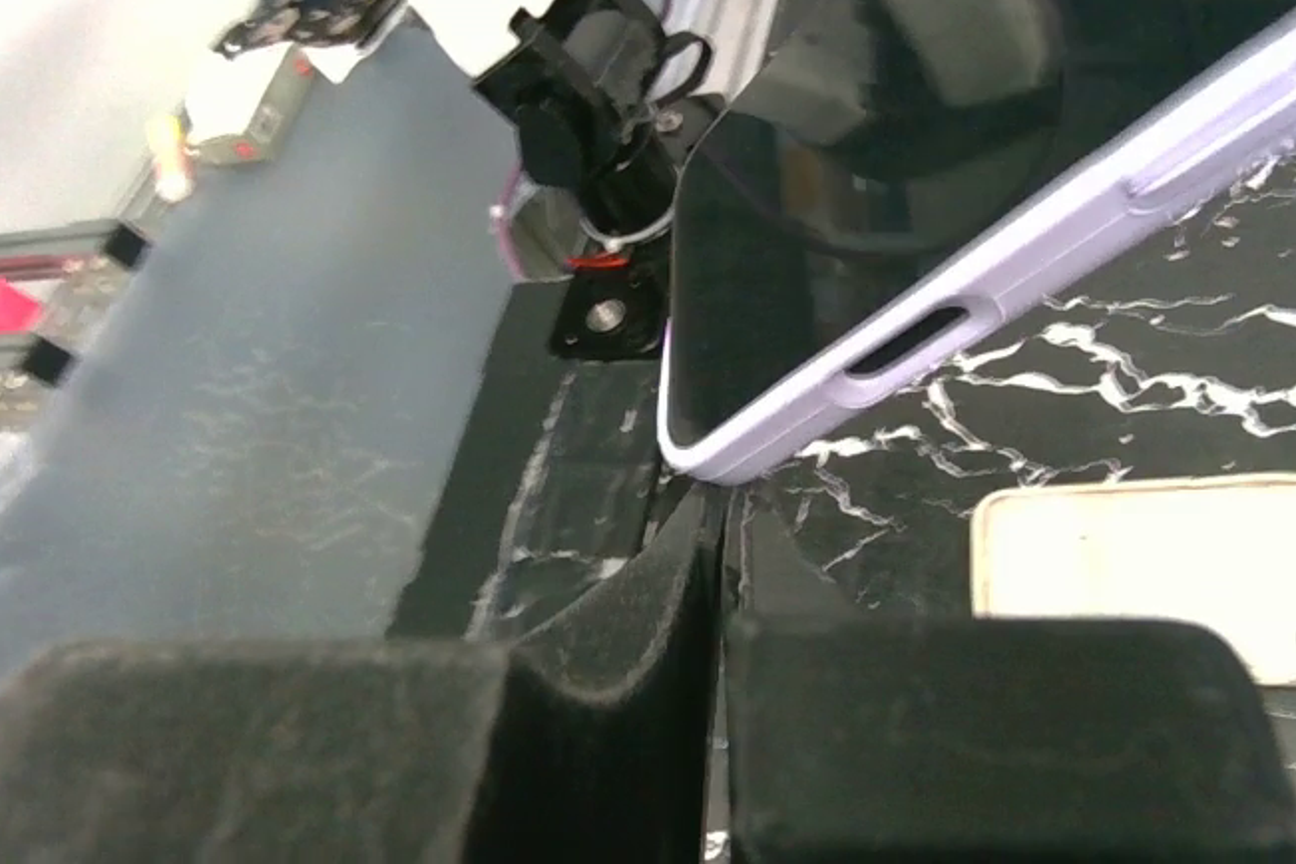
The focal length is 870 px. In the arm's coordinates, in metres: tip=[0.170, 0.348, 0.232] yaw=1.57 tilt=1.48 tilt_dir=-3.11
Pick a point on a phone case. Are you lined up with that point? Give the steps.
Phone case: at (1277, 560)
Spot straight below the gripper: (726, 497)
Error right in the image ~ 0.143 m
Error up in the image ~ 0.056 m (measured in the arm's xy plane; from this camera angle, the point appears below the landing spot)
Image right, in the arm's axes = (cos(yaw), sin(yaw)) = (cos(1.57), sin(1.57)) = (0.001, 1.000)
Image up, in the arm's axes = (-sin(yaw), cos(yaw)) = (-1.000, 0.001)
Move = error right * image right + error up * image up = 0.143 * (0.001, 1.000) + 0.056 * (-1.000, 0.001) = (-0.056, 0.143) m
New position = tip + move = (0.170, 0.348) + (-0.056, 0.143) = (0.114, 0.491) m
Length of the move = sqrt((-0.056)**2 + 0.143**2) = 0.154 m
Lined up (within 0.02 m)? 0.154 >= 0.02, so no
